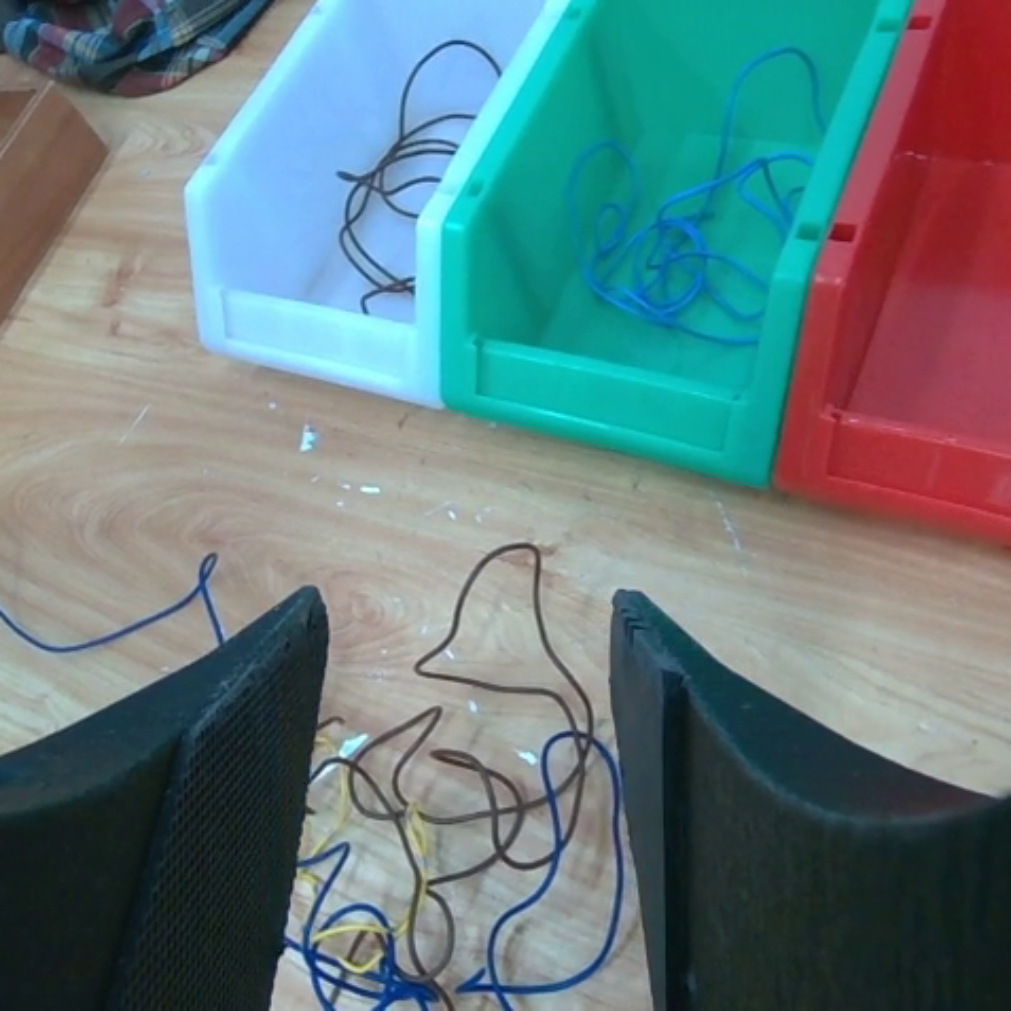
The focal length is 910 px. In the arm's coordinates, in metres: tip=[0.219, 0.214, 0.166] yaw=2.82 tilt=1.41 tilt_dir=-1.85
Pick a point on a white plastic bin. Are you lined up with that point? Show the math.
White plastic bin: pixel (274, 278)
Where the gripper would land, going straight down: (631, 812)
Error right in the image ~ -0.133 m
Error up in the image ~ 0.223 m
Image right, in the arm's axes = (cos(yaw), sin(yaw)) = (cos(2.82), sin(2.82)) = (-0.949, 0.316)
Image up, in the arm's axes = (-sin(yaw), cos(yaw)) = (-0.316, -0.949)
Move = error right * image right + error up * image up = -0.133 * (-0.949, 0.316) + 0.223 * (-0.316, -0.949) = (0.056, -0.254) m
Goal = tip + move = (0.219, 0.214) + (0.056, -0.254) = (0.275, -0.040) m
Distance to move = sqrt(0.056**2 + (-0.254)**2) = 0.260 m
Lined up (within 0.02 m)? 0.260 >= 0.02, so no
